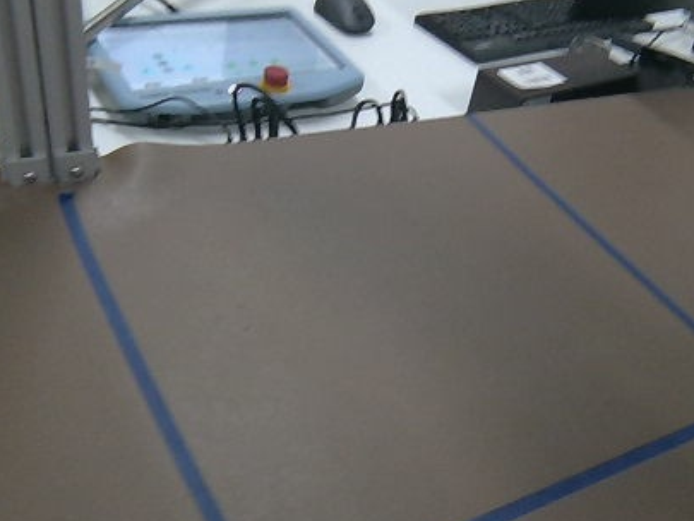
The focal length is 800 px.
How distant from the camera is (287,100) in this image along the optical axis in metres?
0.921

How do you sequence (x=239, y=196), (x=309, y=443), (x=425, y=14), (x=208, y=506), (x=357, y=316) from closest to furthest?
1. (x=208, y=506)
2. (x=309, y=443)
3. (x=357, y=316)
4. (x=239, y=196)
5. (x=425, y=14)

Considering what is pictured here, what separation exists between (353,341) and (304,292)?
0.186 ft

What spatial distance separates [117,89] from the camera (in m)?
0.883

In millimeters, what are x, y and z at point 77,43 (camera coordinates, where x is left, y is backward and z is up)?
(179, -551, 145)

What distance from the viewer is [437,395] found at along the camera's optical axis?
1.659 feet

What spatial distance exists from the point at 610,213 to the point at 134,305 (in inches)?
16.59

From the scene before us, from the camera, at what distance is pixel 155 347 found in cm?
50.3

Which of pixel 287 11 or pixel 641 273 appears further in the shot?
pixel 287 11

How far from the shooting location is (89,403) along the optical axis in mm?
463

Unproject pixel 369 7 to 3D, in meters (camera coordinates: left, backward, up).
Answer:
(-0.034, -1.187, 0.371)

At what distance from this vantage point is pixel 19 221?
0.571 metres

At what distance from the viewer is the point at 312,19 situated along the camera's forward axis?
1.171 metres

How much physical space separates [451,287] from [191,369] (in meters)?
0.205

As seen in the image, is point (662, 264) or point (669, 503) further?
point (662, 264)

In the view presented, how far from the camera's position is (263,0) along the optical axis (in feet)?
3.925

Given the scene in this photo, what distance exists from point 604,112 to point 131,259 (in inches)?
21.56

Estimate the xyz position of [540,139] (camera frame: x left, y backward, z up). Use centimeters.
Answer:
(-19.3, -78.9, 12.0)

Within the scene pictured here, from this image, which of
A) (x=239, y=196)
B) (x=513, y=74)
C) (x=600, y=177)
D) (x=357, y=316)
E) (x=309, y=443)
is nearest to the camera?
(x=309, y=443)

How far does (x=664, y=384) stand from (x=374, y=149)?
0.326 metres

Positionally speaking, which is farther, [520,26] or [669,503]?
[520,26]

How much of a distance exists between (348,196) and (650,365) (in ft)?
0.890

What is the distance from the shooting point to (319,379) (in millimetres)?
501
